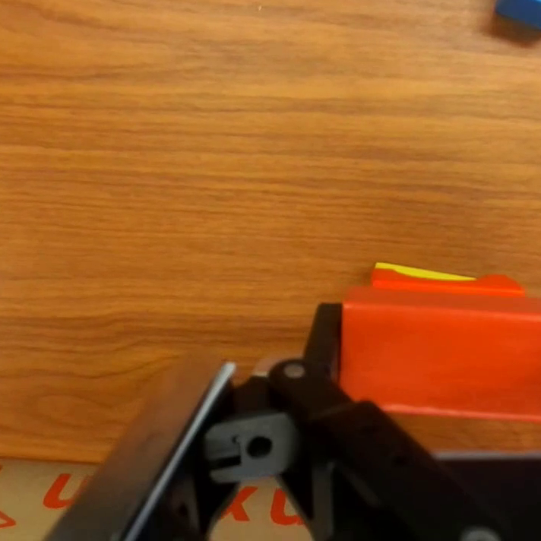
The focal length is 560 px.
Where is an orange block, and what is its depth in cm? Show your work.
Position in the image: (450, 353)
Opposite edges: (454, 415), (462, 293)
Apparent span = √((462 − 454)² + (415 − 293)²) = 122 px
Physical span ≈ 3.3 cm
Depth = focal length × physical span / apparent span = 560 × 3.3 / 122 = 15.1 cm
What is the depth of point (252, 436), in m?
0.112
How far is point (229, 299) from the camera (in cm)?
29.2
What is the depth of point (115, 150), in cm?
28.0
